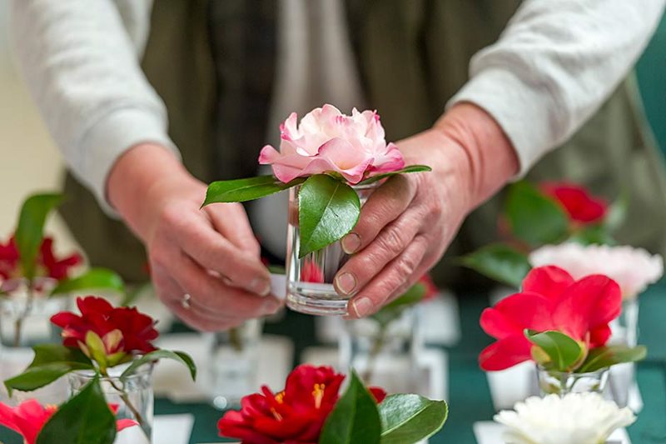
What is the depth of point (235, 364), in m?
1.461
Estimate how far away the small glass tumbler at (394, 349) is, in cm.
144.9
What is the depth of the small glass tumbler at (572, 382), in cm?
116.3
